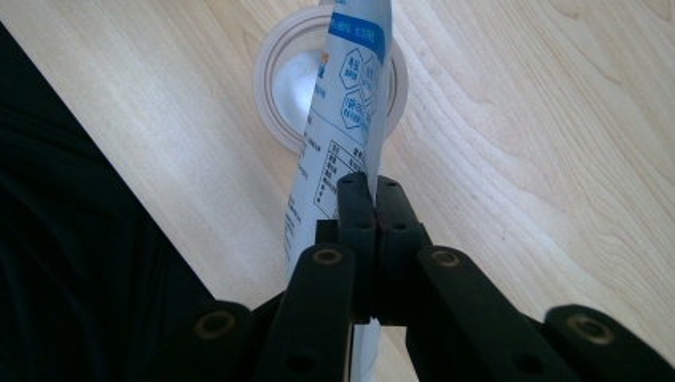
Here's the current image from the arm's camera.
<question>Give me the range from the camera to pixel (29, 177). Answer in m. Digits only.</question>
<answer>0.284</answer>
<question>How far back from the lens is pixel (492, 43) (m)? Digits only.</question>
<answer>0.268</answer>
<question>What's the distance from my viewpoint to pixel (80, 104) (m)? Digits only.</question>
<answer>0.254</answer>
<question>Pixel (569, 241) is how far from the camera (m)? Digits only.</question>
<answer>0.281</answer>
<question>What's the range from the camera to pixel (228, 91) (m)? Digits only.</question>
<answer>0.259</answer>
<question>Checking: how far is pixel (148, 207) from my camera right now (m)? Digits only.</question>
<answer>0.261</answer>
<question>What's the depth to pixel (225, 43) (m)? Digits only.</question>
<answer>0.257</answer>
